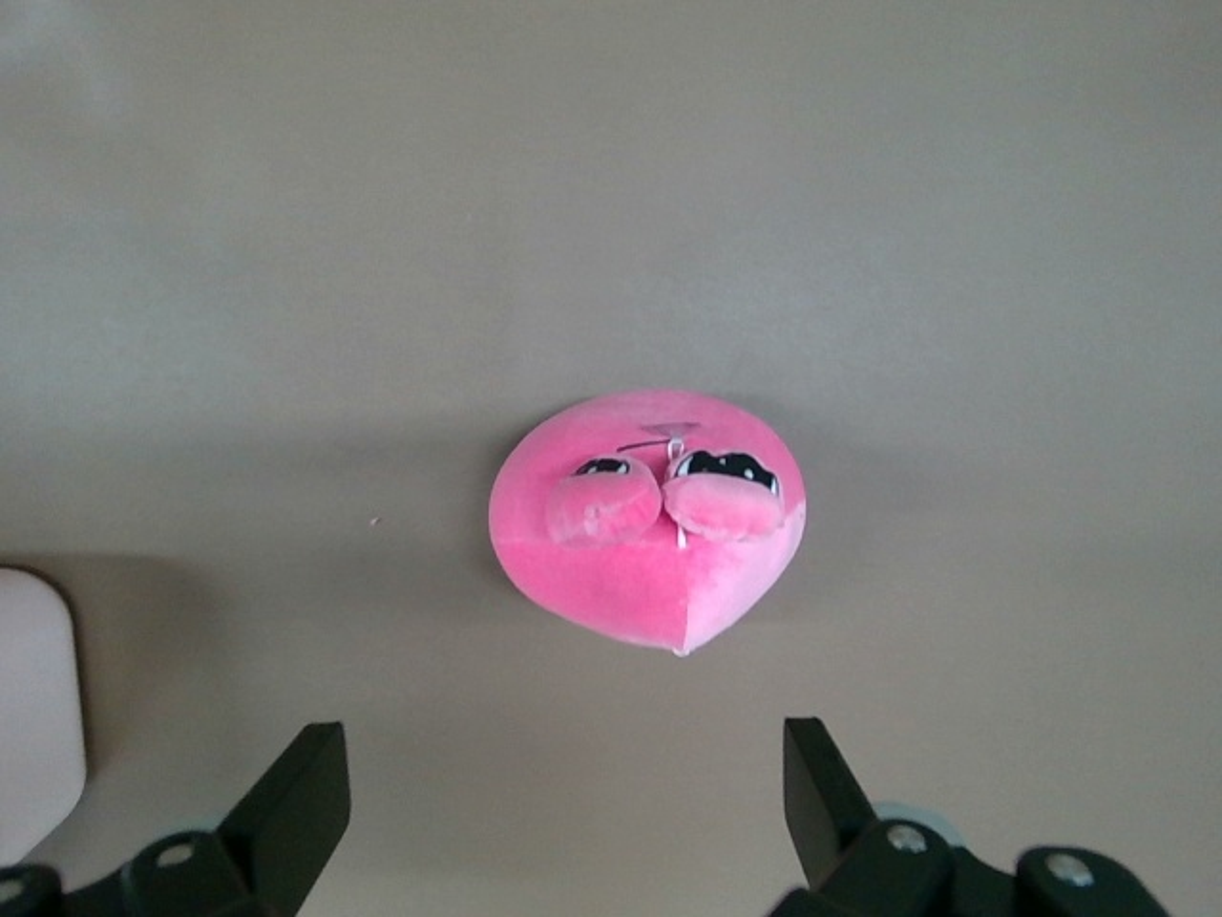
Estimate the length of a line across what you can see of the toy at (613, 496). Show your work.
Physical span ≈ 16.6 cm
Endpoints: (511, 456), (786, 566)
Span in pixels = √((786 - 511)² + (566 - 456)²) = 296 px
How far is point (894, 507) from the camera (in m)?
0.508
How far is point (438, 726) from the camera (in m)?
0.535
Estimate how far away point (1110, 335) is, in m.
0.489
